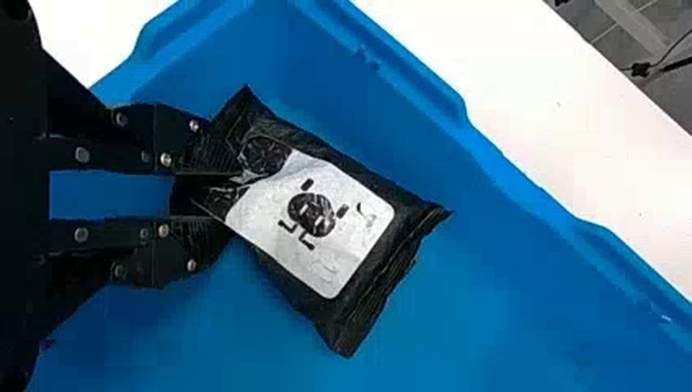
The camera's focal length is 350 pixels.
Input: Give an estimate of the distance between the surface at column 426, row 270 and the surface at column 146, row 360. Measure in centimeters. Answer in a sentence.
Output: The estimated distance from the surface at column 146, row 360 to the surface at column 426, row 270 is 16cm.
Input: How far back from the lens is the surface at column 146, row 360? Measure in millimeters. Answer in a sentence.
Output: The camera is separated from the surface at column 146, row 360 by 173mm.
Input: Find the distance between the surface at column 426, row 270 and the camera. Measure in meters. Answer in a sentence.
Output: The estimated depth of the surface at column 426, row 270 from the camera is 0.21m.
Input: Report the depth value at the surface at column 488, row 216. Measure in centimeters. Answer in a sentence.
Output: In this image, the depth of the surface at column 488, row 216 is roughly 19cm.
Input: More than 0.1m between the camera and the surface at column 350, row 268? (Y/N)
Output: Y
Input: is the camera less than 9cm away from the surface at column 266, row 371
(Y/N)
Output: N
